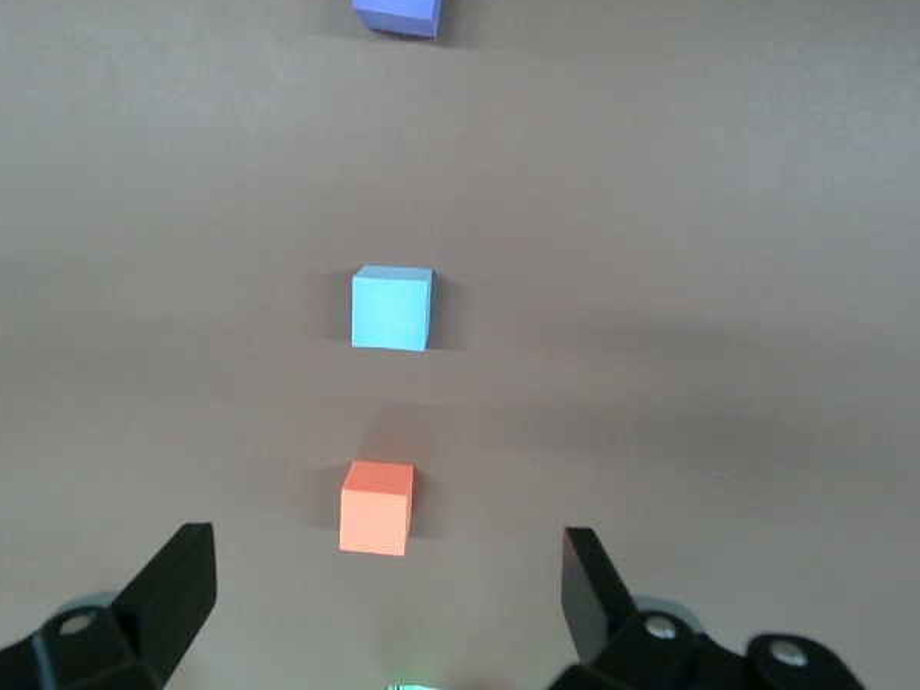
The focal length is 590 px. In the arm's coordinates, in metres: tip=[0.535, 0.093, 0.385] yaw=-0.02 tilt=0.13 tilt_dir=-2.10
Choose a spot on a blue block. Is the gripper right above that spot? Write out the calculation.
Blue block: at (391, 296)
Where the gripper would land: (443, 295)
Offset right in the image ≈ -0.039 m
Offset up in the image ≈ 0.012 m
Image right, in the arm's axes = (cos(yaw), sin(yaw)) = (cos(-0.02), sin(-0.02)) = (1.000, -0.020)
Image up, in the arm's axes = (-sin(yaw), cos(yaw)) = (0.020, 1.000)
Move = offset right · image right + offset up · image up = -0.039 · (1.000, -0.020) + 0.012 · (0.020, 1.000) = (-0.039, 0.013) m
Goal = tip + move = (0.535, 0.093) + (-0.039, 0.013) = (0.496, 0.106) m
Distance to move = √((-0.039)² + 0.013²) = 0.041 m
Lined up (within 0.02 m)? 0.041 ≥ 0.02, so no
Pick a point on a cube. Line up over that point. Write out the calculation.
Cube: at (377, 490)
Where the gripper would land: (443, 295)
Offset right in the image ≈ -0.061 m
Offset up in the image ≈ -0.174 m
Image right, in the arm's axes = (cos(yaw), sin(yaw)) = (cos(-0.02), sin(-0.02)) = (1.000, -0.020)
Image up, in the arm's axes = (-sin(yaw), cos(yaw)) = (0.020, 1.000)
Move = offset right · image right + offset up · image up = -0.061 · (1.000, -0.020) + (-0.174) · (0.020, 1.000) = (-0.064, -0.173) m
Goal = tip + move = (0.535, 0.093) + (-0.064, -0.173) = (0.471, -0.080) m
Distance to move = √((-0.064)² + (-0.173)²) = 0.184 m
Lined up already (within 0.02 m)? 0.184 ≥ 0.02, so no
